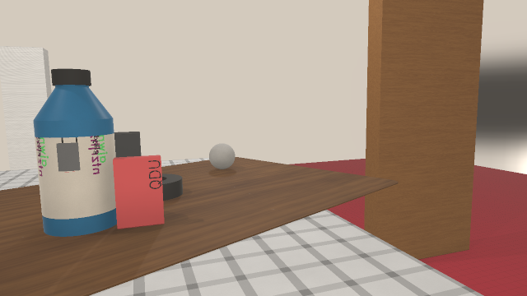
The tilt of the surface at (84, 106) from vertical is 33°.
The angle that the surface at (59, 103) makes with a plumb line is 34°.
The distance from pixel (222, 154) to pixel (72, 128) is 296 millimeters.
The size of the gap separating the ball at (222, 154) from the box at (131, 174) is 242 millimeters.
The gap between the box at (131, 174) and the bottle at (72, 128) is 4 millimeters.
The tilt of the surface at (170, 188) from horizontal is 90°.
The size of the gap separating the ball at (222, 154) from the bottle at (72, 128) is 233 millimeters.
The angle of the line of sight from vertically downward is 83°.
